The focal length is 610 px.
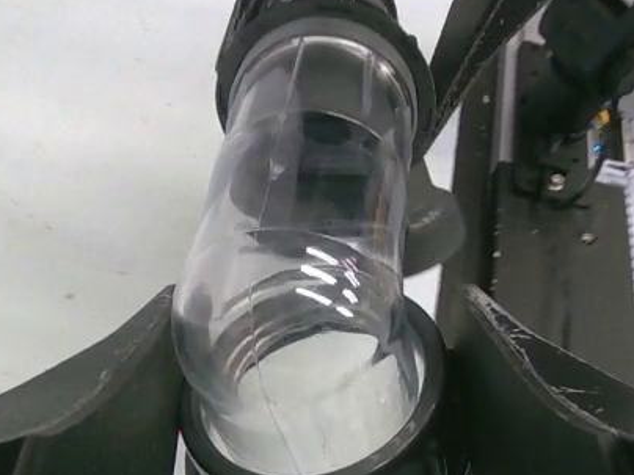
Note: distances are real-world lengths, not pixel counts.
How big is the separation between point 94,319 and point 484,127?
363 mm

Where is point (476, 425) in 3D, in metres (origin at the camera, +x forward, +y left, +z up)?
(0.133, -0.034, -0.040)

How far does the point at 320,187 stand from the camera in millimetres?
130

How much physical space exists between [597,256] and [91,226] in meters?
0.384

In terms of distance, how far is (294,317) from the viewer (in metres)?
0.111

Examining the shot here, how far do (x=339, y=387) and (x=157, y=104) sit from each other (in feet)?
1.444

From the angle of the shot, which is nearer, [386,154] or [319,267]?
[319,267]

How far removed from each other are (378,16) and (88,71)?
40.7cm

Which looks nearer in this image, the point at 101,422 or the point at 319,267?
the point at 101,422

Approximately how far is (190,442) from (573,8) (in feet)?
1.500

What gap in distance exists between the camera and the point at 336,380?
11.1 cm

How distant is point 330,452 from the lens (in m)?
0.110

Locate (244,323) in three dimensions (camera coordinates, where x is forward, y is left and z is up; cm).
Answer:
(11.0, 1.3, -1.5)

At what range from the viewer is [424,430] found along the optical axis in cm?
11.5

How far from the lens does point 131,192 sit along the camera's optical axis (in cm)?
46.0

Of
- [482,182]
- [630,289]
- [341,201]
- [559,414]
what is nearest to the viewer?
[559,414]

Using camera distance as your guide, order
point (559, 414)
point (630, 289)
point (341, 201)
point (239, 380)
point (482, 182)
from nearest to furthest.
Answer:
point (559, 414) → point (239, 380) → point (341, 201) → point (630, 289) → point (482, 182)

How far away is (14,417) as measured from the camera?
0.253 ft

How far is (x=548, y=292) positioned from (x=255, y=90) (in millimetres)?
369

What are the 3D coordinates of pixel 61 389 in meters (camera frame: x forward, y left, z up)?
(0.090, 0.036, -0.021)

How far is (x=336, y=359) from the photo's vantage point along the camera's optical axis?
111mm

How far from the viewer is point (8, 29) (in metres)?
0.525

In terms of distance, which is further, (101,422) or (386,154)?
(386,154)
